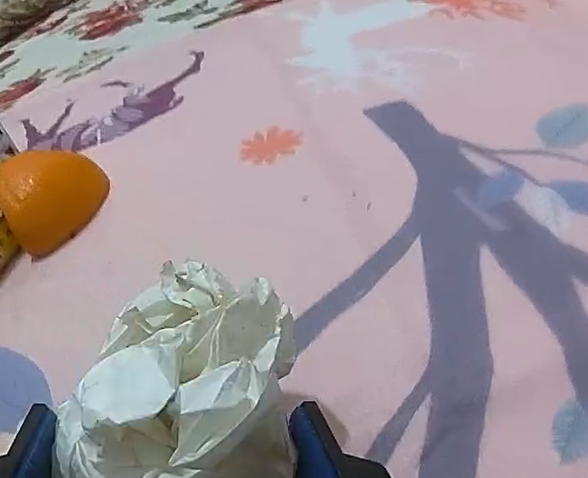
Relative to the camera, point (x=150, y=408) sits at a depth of 3.5 in.
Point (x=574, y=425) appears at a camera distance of 4.8 in.
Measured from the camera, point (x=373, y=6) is 15.0 in away.
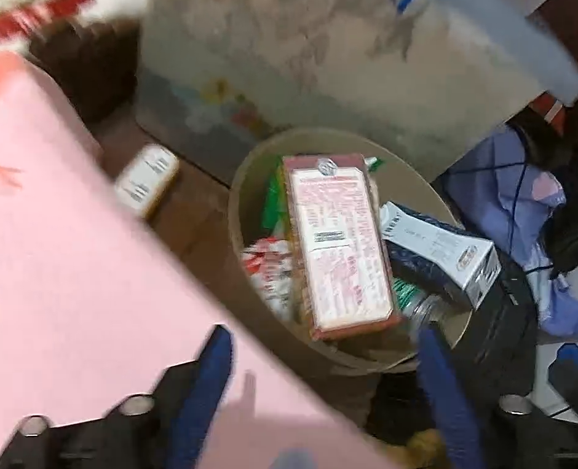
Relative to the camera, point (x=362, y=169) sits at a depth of 10.1 in.
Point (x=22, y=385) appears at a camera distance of 5.3 in.
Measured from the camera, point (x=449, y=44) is 10.0 in away.
